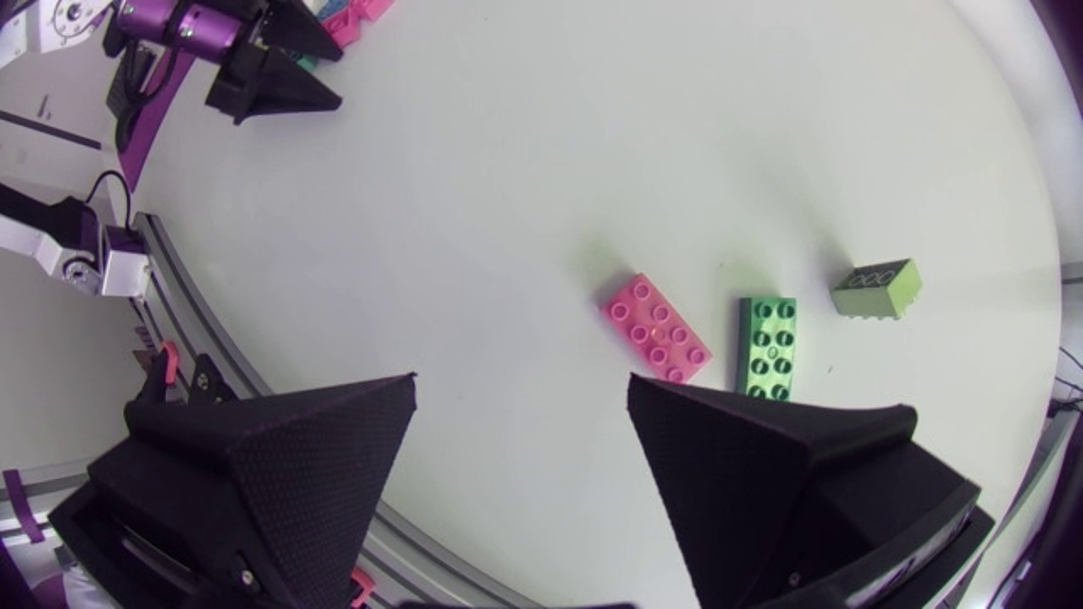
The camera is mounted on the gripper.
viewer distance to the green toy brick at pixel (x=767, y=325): 0.186 m.
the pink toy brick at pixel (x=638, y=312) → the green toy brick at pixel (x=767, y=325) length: 0.077 m.
